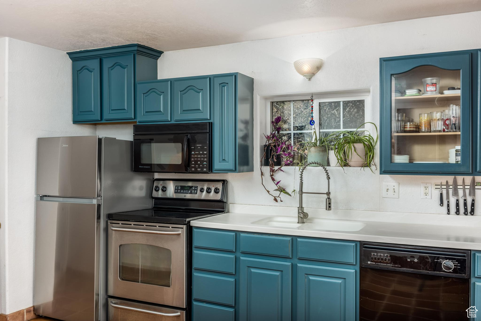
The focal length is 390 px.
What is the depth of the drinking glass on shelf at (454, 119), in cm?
239.6
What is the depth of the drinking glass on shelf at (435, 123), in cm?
245.3
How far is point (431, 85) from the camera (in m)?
2.453
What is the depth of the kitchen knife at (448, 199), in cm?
263.1
